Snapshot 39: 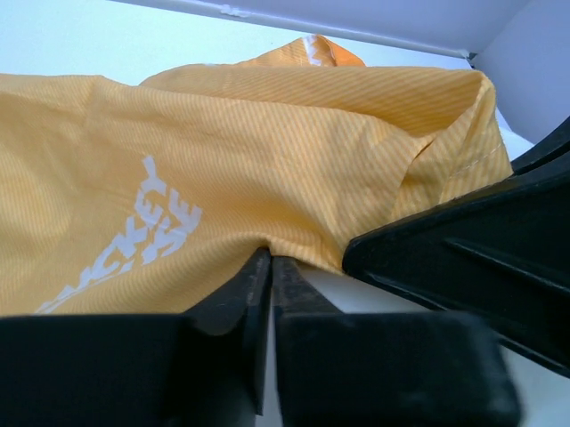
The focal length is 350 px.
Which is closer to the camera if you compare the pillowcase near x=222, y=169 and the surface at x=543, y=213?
surface at x=543, y=213
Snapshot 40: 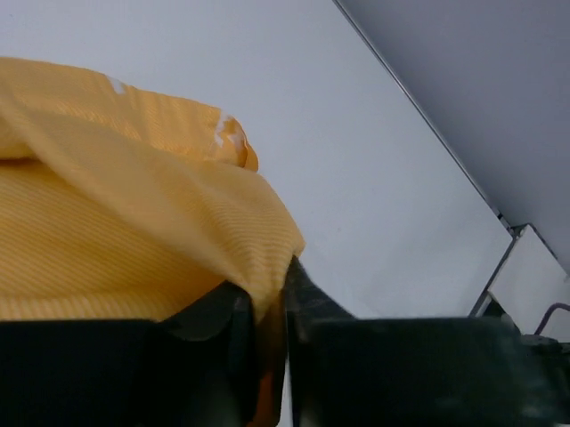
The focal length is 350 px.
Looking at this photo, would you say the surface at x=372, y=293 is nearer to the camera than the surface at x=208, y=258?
Yes
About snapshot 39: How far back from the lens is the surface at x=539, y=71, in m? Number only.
0.644
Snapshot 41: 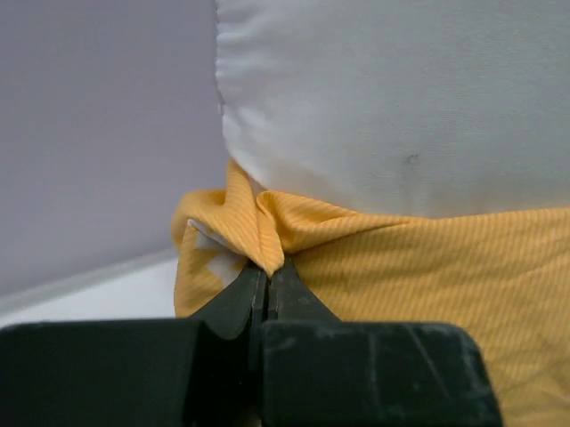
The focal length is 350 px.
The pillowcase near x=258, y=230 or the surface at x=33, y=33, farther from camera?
surface at x=33, y=33
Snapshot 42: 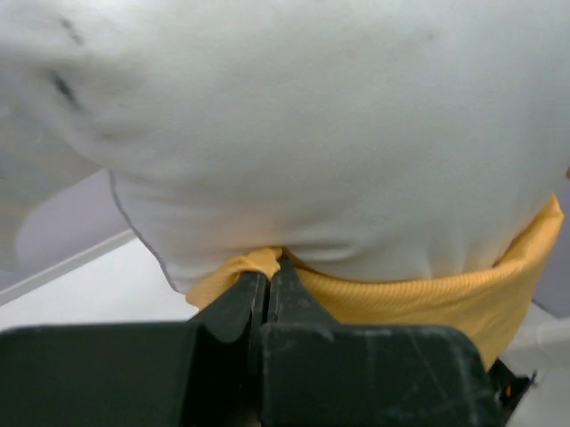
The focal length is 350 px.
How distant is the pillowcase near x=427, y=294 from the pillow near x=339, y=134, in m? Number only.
0.084
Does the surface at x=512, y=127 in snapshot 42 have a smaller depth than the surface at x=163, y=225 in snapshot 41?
Yes
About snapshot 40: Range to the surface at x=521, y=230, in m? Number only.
0.641
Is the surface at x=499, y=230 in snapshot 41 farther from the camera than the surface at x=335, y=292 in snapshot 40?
No
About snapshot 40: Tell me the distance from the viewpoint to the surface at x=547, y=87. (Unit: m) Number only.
0.512
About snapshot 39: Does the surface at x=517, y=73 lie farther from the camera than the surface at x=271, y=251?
Yes
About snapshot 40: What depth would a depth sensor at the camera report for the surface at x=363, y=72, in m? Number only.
0.576
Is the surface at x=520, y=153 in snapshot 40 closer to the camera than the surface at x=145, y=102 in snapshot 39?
No
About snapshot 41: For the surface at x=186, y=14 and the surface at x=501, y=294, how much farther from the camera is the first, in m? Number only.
0.392
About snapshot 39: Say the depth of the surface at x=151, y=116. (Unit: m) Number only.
0.200
